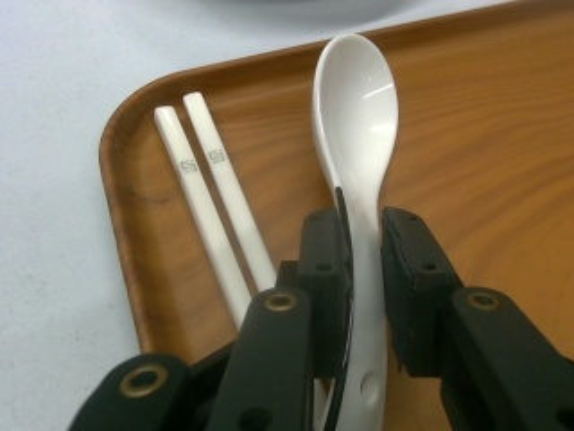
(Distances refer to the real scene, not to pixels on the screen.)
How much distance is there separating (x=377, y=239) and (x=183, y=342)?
5.8cm

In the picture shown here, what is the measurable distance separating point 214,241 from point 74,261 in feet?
0.143

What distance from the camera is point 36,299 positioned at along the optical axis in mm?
118

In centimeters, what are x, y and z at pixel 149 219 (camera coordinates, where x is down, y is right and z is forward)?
(0.1, -4.3, 12.6)

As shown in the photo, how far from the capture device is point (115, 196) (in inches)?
4.72

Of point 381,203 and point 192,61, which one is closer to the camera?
point 381,203

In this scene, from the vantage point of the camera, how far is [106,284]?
0.121 m

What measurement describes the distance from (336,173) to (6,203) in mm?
108

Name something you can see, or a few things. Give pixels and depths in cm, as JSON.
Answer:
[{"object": "wooden tray", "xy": [524, 180], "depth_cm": 13.8}, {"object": "white ceramic spoon", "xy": [356, 117], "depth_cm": 12.8}]

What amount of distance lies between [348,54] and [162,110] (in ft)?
0.223

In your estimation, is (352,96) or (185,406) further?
(352,96)

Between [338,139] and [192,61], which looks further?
[192,61]

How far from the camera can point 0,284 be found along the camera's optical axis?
4.69 inches

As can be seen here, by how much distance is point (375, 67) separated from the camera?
136 mm

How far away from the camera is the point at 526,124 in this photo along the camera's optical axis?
151mm

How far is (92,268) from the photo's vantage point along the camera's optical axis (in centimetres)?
12.3

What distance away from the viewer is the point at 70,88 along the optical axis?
6.25 inches

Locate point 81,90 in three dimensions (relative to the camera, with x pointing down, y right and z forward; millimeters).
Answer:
(-49, -80, 159)
